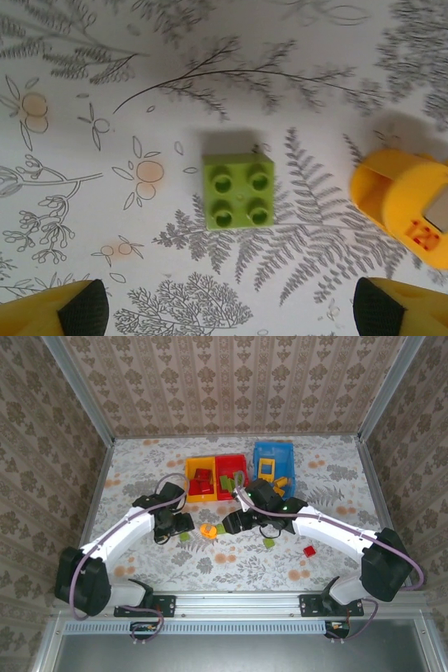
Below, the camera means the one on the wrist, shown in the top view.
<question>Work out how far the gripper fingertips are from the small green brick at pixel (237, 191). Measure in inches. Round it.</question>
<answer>Approximately 2 inches</answer>
